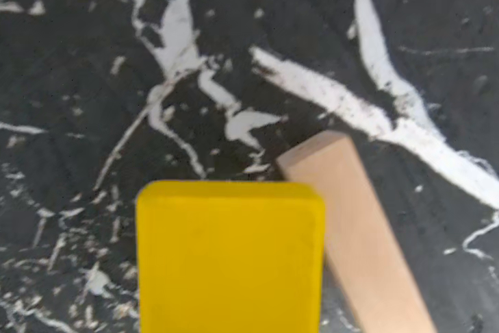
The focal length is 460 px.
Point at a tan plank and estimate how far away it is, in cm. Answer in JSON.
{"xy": [364, 255], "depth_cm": 11.6}
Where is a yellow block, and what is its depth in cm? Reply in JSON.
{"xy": [232, 241], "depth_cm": 6.8}
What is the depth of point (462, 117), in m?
0.119
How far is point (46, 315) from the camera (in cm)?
13.1
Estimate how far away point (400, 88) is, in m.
0.118
